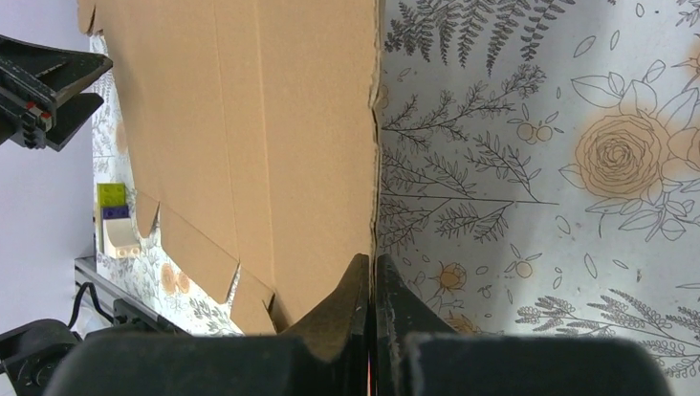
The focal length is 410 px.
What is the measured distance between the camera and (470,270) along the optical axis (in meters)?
0.25

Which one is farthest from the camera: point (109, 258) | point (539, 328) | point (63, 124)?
point (109, 258)

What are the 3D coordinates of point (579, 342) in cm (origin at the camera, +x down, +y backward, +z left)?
(1.2, -3.2, -1.9)

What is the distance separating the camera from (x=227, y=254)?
0.39 metres

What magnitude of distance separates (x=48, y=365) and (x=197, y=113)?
1.116 ft

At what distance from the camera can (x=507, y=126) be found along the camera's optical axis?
0.23 m

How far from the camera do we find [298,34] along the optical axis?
0.24 metres

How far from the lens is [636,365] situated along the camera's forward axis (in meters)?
0.03

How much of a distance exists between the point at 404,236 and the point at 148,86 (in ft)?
1.08

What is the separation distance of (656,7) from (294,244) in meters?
0.24

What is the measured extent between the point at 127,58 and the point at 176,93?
5.51 inches

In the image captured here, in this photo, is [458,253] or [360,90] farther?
[458,253]

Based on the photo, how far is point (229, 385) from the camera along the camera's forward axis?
31 millimetres

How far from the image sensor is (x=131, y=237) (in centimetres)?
57.5

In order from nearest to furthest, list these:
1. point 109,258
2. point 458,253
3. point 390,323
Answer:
point 390,323
point 458,253
point 109,258

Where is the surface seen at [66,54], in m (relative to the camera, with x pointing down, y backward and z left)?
(-0.141, -0.426, 0.278)

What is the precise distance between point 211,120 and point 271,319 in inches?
6.79

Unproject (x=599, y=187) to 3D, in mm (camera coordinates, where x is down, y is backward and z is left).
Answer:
(-5, -199, -125)

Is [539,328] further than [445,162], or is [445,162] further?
[445,162]

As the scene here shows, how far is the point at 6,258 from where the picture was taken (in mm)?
705

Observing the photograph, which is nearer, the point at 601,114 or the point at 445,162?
the point at 601,114

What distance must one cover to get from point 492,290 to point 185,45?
0.32m

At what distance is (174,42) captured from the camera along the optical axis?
382 millimetres
